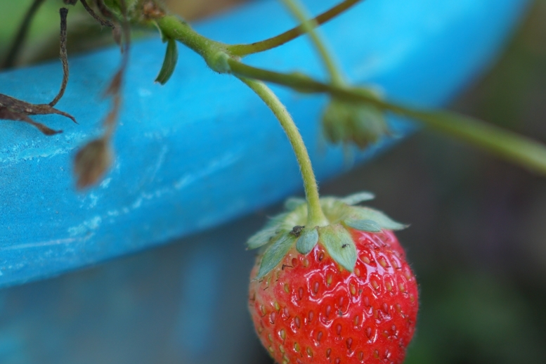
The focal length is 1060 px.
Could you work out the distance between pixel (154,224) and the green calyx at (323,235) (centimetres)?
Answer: 3.1 cm
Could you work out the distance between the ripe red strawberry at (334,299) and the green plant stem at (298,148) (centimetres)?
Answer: 2.7 cm
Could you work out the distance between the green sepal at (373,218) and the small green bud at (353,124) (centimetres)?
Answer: 3.7 cm
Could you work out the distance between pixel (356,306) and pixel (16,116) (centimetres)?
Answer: 6.2 cm
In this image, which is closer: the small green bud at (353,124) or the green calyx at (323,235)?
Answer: the green calyx
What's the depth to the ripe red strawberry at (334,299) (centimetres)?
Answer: 17.3 cm
